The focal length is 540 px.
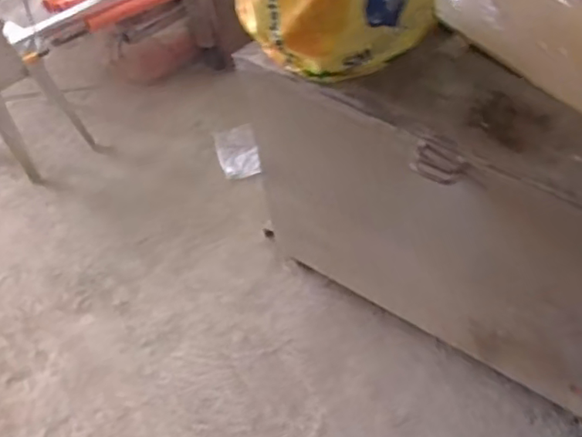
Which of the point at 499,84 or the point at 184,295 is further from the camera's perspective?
the point at 184,295

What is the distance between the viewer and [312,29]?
1.198 m

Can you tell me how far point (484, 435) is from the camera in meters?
1.485

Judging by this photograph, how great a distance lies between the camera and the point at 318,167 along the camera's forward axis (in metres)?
1.569

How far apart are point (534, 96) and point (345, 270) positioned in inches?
33.01

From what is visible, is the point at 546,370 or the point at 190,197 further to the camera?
the point at 190,197

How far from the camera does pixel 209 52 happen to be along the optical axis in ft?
8.512

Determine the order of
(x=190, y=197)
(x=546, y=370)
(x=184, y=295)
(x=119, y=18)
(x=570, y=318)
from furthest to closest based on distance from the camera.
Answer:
(x=119, y=18)
(x=190, y=197)
(x=184, y=295)
(x=546, y=370)
(x=570, y=318)

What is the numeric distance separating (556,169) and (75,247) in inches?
66.22

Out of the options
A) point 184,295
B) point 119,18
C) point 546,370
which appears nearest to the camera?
point 546,370

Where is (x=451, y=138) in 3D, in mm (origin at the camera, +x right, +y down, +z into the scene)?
(350, -172, 1148)

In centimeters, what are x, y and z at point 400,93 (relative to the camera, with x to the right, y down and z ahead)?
(27.0, -30.4, 132.1)

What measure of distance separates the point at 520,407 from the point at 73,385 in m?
1.359

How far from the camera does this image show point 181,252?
2100 mm

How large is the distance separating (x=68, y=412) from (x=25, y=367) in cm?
22.8

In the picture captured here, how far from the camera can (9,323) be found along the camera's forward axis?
1939mm

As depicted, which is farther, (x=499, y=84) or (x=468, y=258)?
(x=468, y=258)

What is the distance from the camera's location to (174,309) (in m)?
1.863

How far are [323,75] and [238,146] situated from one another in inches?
47.77

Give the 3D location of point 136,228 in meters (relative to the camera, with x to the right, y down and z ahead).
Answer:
(-0.552, 0.041, 2.129)

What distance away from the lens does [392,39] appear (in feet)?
4.179

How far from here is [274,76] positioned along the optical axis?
131.6 centimetres

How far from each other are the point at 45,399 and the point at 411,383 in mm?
1114
